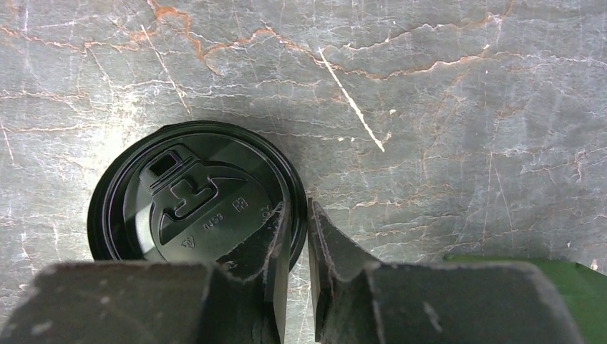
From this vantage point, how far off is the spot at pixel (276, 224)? Somewhere near 11.0 centimetres.
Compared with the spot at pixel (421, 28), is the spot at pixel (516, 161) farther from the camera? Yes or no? Yes
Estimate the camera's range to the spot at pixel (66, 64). The depth is 14.7 centimetres.
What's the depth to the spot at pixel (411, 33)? Somewhere near 17.3 centimetres.
